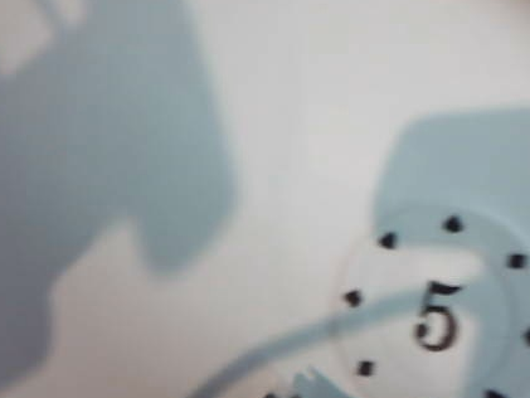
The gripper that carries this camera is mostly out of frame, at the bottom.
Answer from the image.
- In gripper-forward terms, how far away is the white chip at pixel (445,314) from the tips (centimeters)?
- 1.3 centimeters
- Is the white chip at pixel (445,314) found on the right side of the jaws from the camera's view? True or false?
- true
